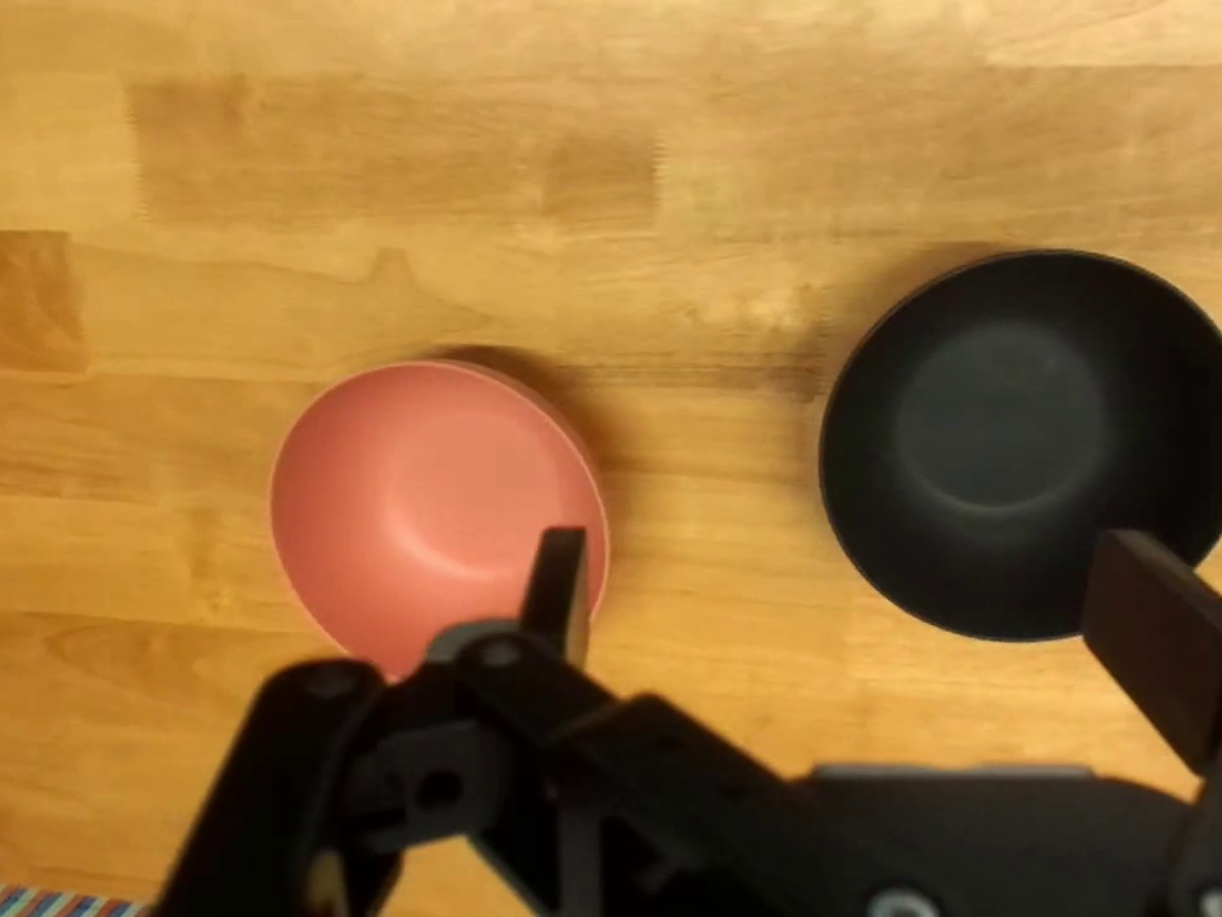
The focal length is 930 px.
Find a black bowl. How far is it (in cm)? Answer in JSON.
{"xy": [1041, 412], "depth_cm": 44.5}
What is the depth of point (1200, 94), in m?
0.397
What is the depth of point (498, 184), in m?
0.457
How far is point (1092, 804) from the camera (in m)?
0.092
